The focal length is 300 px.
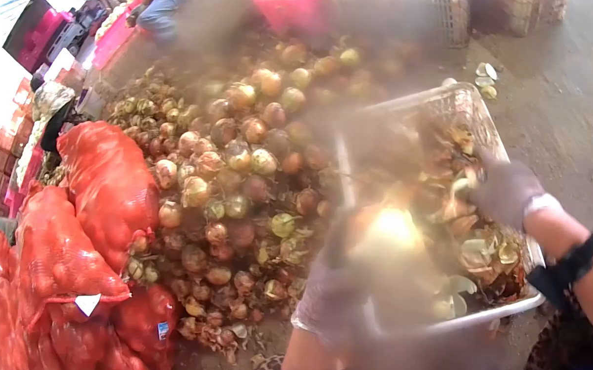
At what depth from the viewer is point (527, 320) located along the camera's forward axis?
21.42 inches

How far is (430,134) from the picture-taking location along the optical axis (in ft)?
2.140

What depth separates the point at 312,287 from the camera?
0.319m

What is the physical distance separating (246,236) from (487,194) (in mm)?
710

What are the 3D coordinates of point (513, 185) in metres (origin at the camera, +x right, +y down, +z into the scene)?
(0.259, 0.000, 0.297)

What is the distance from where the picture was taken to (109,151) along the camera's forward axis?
3.328 feet

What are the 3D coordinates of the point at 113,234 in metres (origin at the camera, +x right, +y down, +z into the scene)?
(-0.593, 0.144, 0.820)

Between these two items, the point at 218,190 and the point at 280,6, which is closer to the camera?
the point at 218,190

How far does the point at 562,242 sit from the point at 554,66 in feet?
3.179

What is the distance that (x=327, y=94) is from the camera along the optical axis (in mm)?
935

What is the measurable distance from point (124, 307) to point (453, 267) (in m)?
1.028

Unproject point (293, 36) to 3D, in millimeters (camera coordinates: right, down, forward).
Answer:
(-45, -629, 1188)

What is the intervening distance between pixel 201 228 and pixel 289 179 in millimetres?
316

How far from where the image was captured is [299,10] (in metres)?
1.127

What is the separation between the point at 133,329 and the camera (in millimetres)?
887

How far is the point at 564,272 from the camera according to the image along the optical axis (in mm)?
223

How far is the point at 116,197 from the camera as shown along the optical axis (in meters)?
0.862

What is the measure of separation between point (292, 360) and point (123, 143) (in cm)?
109.0

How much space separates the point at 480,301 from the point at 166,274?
972 millimetres
